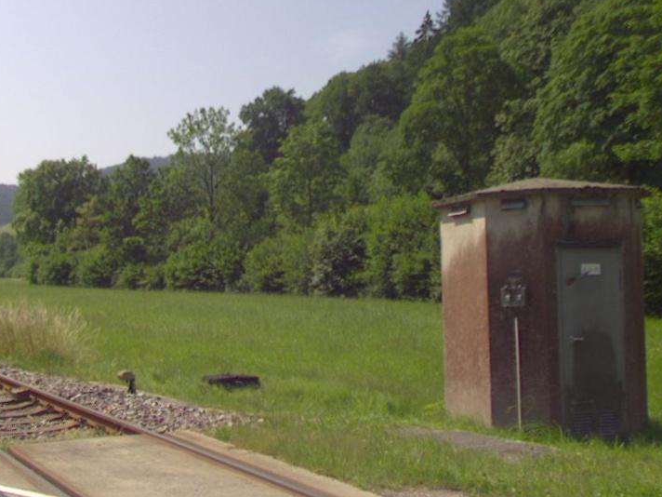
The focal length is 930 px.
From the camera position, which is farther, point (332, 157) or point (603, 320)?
point (332, 157)

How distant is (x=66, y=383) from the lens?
1442cm

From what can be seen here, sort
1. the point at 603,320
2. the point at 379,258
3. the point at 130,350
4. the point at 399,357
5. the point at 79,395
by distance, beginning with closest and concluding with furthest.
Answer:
the point at 603,320 < the point at 79,395 < the point at 399,357 < the point at 130,350 < the point at 379,258

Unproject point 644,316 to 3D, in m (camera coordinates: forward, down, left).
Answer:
(9.64, 0.65, -2.99)

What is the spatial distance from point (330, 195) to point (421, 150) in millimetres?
23025

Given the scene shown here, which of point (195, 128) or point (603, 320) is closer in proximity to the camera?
point (603, 320)

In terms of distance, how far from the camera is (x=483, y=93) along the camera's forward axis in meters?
49.8

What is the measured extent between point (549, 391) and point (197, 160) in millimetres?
71875

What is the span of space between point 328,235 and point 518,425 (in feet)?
171

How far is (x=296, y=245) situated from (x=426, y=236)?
54.4 feet

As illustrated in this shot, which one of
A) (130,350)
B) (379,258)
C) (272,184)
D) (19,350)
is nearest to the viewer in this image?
(19,350)

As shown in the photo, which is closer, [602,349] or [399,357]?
[602,349]

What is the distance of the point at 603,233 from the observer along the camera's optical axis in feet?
31.1

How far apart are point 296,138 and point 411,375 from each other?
56.5 meters

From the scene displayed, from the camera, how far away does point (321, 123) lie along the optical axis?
2928 inches

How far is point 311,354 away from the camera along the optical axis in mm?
23366

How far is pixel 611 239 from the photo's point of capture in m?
9.51

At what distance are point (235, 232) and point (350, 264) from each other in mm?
20098

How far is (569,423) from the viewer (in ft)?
30.2

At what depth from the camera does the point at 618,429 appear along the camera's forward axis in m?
9.45

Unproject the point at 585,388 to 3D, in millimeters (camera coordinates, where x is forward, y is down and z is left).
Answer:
(9289, 1294, -2358)

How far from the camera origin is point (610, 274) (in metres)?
9.49

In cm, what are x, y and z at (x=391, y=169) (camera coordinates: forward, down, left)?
(5115, -412, -310)
